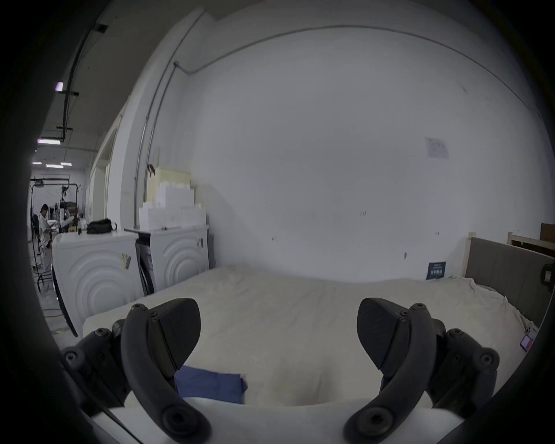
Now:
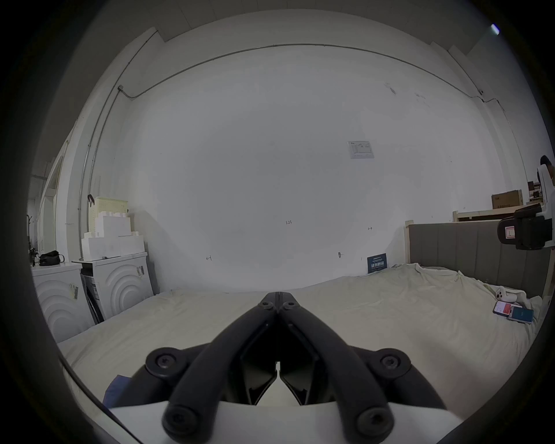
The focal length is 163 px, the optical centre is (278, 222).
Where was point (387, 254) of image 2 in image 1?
[446, 263]
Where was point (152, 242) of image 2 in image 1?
[214, 216]
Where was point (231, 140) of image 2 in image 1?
[307, 120]
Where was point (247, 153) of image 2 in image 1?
[325, 135]
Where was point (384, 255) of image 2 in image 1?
[444, 263]
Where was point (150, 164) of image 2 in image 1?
[216, 138]
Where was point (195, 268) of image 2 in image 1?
[258, 247]
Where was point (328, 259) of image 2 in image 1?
[394, 258]
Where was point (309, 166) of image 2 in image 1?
[388, 158]
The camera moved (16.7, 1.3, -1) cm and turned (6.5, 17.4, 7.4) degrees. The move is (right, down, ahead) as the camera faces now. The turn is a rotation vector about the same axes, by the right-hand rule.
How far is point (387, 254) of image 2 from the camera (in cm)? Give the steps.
In image 1: (446, 263)
Lens distortion: too large to triangulate
Estimated depth ≈ 109.5 cm
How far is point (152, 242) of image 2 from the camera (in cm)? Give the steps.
In image 1: (214, 216)
Lens distortion: too large to triangulate
Estimated depth ≈ 122.4 cm
